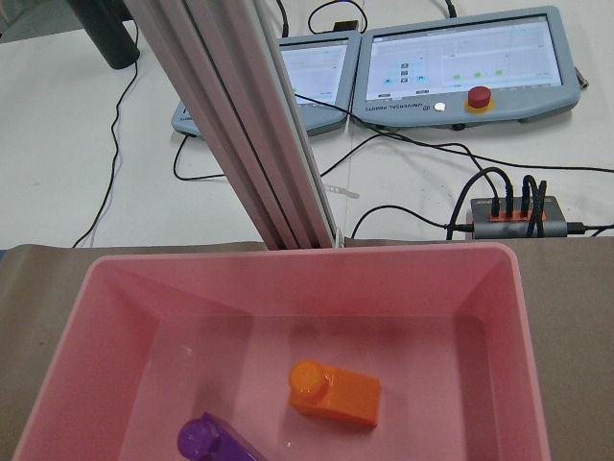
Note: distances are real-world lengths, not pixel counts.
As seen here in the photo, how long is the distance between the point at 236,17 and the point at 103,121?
28.56 inches

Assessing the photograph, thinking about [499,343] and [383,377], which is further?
[383,377]

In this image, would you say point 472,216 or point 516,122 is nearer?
point 472,216

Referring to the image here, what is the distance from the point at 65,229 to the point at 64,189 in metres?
0.09

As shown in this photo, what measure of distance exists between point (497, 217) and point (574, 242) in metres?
0.12

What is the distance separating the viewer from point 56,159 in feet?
2.67

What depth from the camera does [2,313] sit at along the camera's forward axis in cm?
49.3

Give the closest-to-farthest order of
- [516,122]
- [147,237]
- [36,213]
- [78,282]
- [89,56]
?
[78,282]
[516,122]
[147,237]
[36,213]
[89,56]

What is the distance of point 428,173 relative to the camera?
1.967 ft

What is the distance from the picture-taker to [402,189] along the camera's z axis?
594 millimetres

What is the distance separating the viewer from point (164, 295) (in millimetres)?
405

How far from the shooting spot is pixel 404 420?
33.8 centimetres

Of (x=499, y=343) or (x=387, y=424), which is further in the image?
(x=387, y=424)

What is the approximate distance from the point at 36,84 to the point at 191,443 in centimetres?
97.8

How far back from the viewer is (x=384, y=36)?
73.6 cm

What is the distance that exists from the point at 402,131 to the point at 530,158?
0.17 meters

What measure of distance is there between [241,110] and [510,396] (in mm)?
248

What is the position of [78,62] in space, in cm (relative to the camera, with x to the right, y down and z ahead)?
(-51.7, -37.3, 99.5)

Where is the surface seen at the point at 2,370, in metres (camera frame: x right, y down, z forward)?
(-0.314, 0.145, 0.453)

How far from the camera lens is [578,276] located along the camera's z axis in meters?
0.37

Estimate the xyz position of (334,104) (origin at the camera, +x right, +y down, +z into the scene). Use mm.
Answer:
(40, -189, 672)

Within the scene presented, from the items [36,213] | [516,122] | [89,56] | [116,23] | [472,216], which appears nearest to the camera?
[472,216]

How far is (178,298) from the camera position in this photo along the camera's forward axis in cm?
40.5
